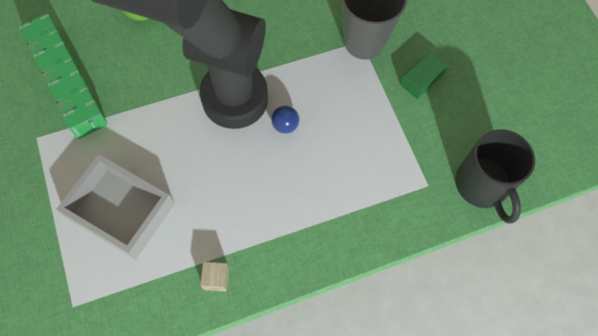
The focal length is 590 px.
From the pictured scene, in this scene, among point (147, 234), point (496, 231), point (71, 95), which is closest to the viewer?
point (147, 234)

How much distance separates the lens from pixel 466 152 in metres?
0.839

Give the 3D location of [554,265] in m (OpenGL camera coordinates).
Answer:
(0.714, -0.273, -1.656)

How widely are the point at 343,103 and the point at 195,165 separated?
0.758 ft

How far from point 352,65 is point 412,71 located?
0.298 feet

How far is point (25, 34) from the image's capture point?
856mm

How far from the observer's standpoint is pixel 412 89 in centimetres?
85.7

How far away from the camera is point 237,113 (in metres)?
0.815

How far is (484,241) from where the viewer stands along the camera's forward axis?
1.679 m

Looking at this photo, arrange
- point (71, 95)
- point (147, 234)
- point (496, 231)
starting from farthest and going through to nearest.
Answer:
point (496, 231), point (71, 95), point (147, 234)

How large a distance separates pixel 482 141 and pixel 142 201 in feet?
1.494

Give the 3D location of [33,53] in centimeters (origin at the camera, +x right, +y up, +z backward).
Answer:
(-37.7, 16.3, -84.4)

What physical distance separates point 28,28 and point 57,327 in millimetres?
429

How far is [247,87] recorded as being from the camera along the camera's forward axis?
2.599 ft

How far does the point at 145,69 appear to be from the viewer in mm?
879

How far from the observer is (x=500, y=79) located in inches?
34.80

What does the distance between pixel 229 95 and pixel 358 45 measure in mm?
204

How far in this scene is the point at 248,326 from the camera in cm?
157.9

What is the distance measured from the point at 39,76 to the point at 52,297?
329 millimetres

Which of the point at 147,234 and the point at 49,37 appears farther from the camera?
the point at 49,37

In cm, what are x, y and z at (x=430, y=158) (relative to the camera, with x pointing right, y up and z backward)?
(18.4, 1.4, -83.4)

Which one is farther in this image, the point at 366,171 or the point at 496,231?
the point at 496,231
